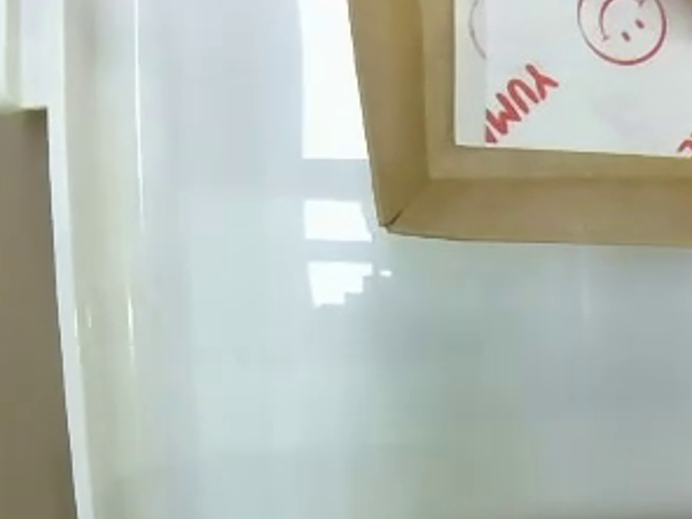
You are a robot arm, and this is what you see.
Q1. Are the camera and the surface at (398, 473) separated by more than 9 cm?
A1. yes

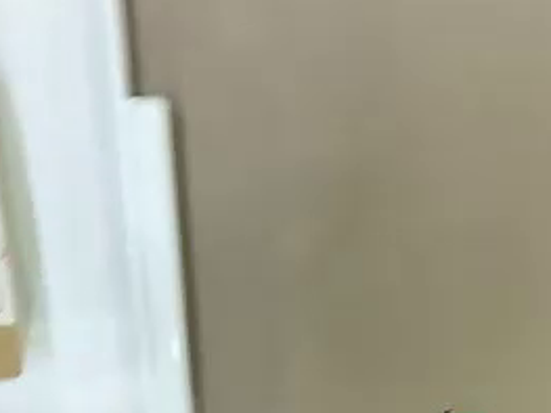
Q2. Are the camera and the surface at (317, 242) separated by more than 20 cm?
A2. yes

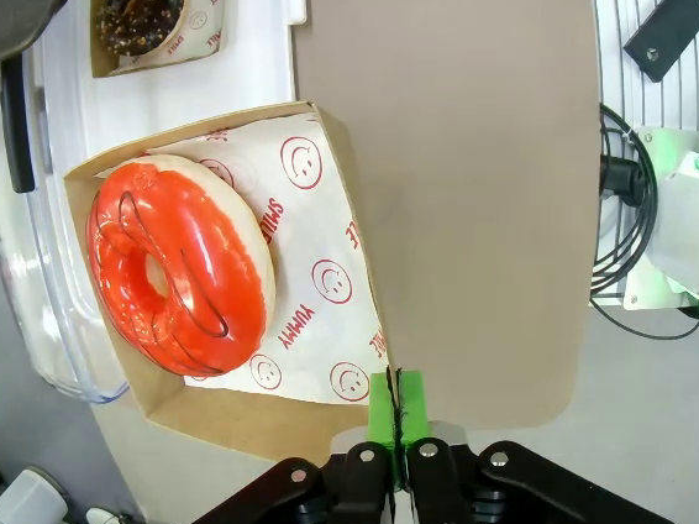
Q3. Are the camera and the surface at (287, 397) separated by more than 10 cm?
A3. yes

